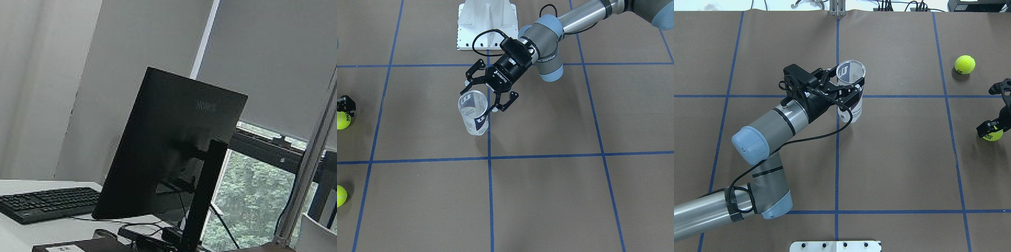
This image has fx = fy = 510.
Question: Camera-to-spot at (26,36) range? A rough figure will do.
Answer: Approx. 2.6m.

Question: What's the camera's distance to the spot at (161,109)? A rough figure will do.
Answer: Approx. 1.0m.

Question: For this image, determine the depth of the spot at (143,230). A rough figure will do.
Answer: Approx. 1.4m.

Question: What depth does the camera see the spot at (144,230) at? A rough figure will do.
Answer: Approx. 1.4m.

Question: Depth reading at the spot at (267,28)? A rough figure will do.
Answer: Approx. 2.7m.

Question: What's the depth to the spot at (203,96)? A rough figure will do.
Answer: Approx. 1.1m.

